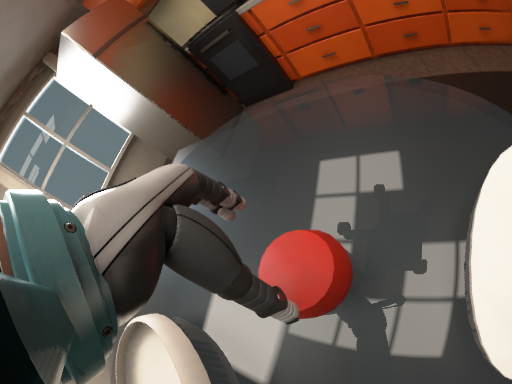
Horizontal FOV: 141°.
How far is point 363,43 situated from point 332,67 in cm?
38.3

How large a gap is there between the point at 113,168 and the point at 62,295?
2.926m

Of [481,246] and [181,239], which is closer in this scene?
[181,239]

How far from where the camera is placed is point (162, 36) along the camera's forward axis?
1313 mm

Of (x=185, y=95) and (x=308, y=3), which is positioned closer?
(x=308, y=3)

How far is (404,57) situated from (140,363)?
2205 mm

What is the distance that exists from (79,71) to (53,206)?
1975 millimetres

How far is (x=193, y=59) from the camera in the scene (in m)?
1.633

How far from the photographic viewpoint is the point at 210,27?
4.325 feet

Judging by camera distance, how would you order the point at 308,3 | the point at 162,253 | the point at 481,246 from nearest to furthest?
the point at 162,253, the point at 481,246, the point at 308,3

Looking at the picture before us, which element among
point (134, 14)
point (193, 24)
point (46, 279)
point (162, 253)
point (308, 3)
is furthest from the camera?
point (193, 24)

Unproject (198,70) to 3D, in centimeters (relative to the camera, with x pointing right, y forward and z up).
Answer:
(-53.1, 164.3, 112.2)

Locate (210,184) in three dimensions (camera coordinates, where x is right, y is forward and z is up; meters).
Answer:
(-0.034, 0.152, 0.006)

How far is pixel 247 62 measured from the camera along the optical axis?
1.585 metres

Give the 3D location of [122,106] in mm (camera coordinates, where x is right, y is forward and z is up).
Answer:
(-1157, 1437, 741)

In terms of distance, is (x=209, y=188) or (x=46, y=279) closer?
(x=46, y=279)

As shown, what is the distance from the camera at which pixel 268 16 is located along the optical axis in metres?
1.212

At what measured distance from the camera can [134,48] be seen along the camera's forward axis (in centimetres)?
117.2

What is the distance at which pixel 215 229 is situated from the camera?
91 mm

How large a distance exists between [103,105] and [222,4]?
139.9 centimetres

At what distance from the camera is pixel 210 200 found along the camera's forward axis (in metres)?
0.163

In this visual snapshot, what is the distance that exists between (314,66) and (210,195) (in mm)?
1867

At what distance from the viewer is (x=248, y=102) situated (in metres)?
2.070
